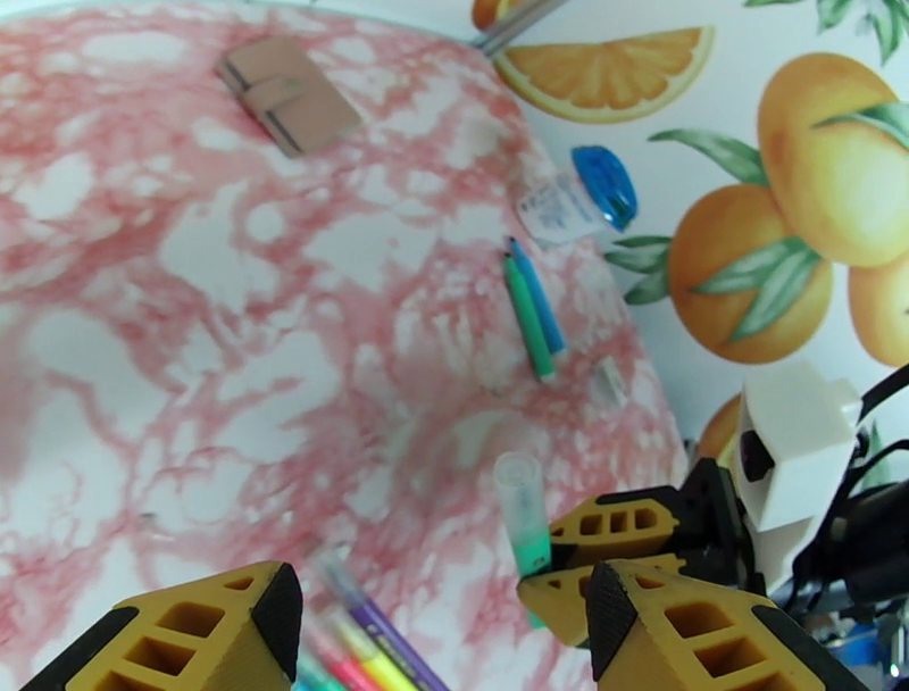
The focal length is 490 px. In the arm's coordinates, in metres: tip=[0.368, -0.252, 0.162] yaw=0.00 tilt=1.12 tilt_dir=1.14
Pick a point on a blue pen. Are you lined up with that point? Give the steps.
Blue pen: pixel (547, 319)
Going straight down, the gripper lands at: (229, 568)
Offset right in the image ≈ 0.251 m
Offset up in the image ≈ 0.232 m
Image right, in the arm's axes = (cos(yaw), sin(yaw)) = (cos(0.00), sin(0.00)) = (1.000, 0.000)
Image up, in the arm's axes = (-sin(yaw), cos(yaw)) = (0.000, 1.000)
Move = offset right × image right + offset up × image up = 0.251 × (1.000, 0.000) + 0.232 × (0.000, 1.000) = (0.251, 0.232) m
Target = tip + move = (0.368, -0.252) + (0.251, 0.232) = (0.619, -0.020) m
Distance to move = √(0.251² + 0.232²) = 0.342 m
Lined up (within 0.02 m)? 0.342 ≥ 0.02, so no
